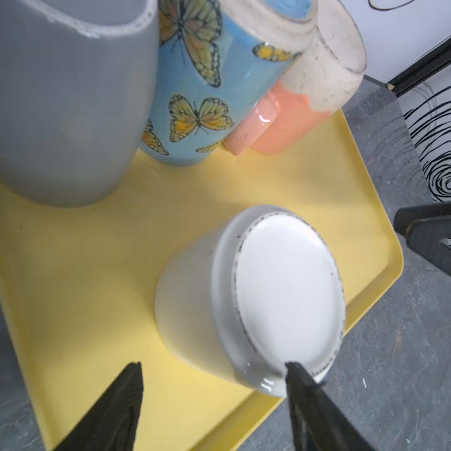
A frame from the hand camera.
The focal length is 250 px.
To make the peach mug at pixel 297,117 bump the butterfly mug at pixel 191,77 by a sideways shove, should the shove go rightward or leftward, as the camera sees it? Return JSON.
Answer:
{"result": "leftward"}
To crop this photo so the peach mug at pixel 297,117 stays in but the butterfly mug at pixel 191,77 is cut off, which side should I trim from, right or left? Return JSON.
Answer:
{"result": "left"}
